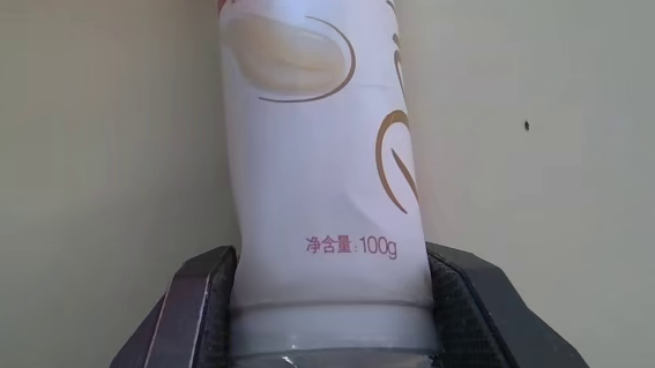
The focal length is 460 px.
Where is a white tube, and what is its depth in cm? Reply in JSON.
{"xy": [333, 298], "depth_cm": 7.9}
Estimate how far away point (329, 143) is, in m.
0.086
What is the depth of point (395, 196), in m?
0.084
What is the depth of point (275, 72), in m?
0.091
